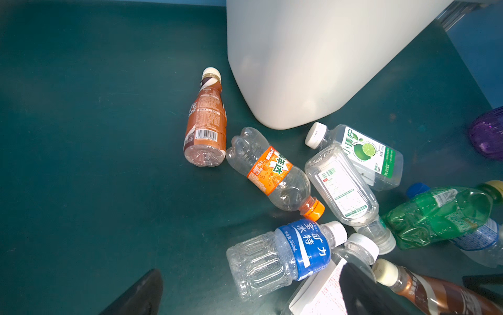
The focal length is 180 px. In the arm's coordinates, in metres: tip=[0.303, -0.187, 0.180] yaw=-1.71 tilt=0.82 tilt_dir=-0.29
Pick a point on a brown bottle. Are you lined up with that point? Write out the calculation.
Brown bottle: at (437, 297)
Going straight down, the gripper lands at: (230, 252)
Gap right in the image ≈ 0.274 m
Gap up in the image ≈ -0.056 m
Image right, in the arm's axes = (cos(yaw), sin(yaw)) = (cos(-1.71), sin(-1.71)) = (-0.139, -0.990)
Image up, in the arm's axes = (-sin(yaw), cos(yaw)) = (0.990, -0.139)
Move = gap right × image right + gap up × image up = 0.274 × (-0.139, -0.990) + (-0.056) × (0.990, -0.139) = (-0.094, -0.263) m
New position = tip + move = (0.303, -0.187) + (-0.094, -0.263) = (0.209, -0.450) m
Distance to move = √((-0.094)² + (-0.263)²) = 0.279 m
Lined up (within 0.02 m)? 0.279 ≥ 0.02, so no
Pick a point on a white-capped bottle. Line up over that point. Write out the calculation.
White-capped bottle: at (378, 161)
Going straight down, the gripper lands at: (230, 252)
Gap right in the image ≈ 0.238 m
Gap up in the image ≈ 0.120 m
Image right, in the arm's axes = (cos(yaw), sin(yaw)) = (cos(-1.71), sin(-1.71)) = (-0.139, -0.990)
Image up, in the arm's axes = (-sin(yaw), cos(yaw)) = (0.990, -0.139)
Move = gap right × image right + gap up × image up = 0.238 × (-0.139, -0.990) + 0.120 × (0.990, -0.139) = (0.086, -0.252) m
New position = tip + move = (0.303, -0.187) + (0.086, -0.252) = (0.389, -0.439) m
Distance to move = √(0.086² + (-0.252)²) = 0.266 m
Lined up before the move (within 0.02 m)? 0.266 ≥ 0.02, so no
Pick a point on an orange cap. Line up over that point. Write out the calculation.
Orange cap: at (315, 211)
Going straight down, the gripper lands at: (230, 252)
Gap right in the image ≈ 0.118 m
Gap up in the image ≈ 0.045 m
Image right, in the arm's axes = (cos(yaw), sin(yaw)) = (cos(-1.71), sin(-1.71)) = (-0.139, -0.990)
Image up, in the arm's axes = (-sin(yaw), cos(yaw)) = (0.990, -0.139)
Move = gap right × image right + gap up × image up = 0.118 × (-0.139, -0.990) + 0.045 × (0.990, -0.139) = (0.028, -0.123) m
New position = tip + move = (0.303, -0.187) + (0.028, -0.123) = (0.331, -0.310) m
Distance to move = √(0.028² + (-0.123)²) = 0.126 m
Lined up before the move (within 0.02 m)? 0.126 ≥ 0.02, so no
